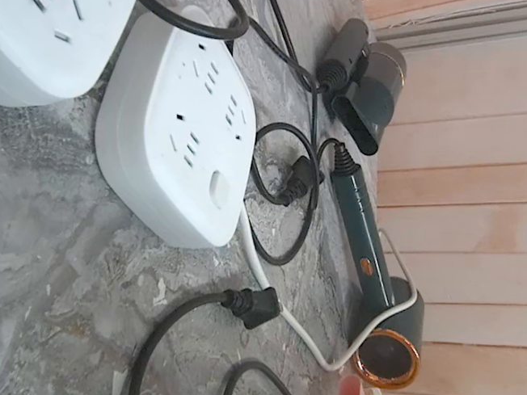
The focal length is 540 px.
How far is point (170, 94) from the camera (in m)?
0.24
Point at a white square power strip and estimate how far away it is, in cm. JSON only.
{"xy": [179, 119], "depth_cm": 24.3}
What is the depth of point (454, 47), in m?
0.85
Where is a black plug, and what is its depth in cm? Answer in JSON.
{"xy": [254, 304], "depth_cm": 33.0}
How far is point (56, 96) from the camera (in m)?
0.18
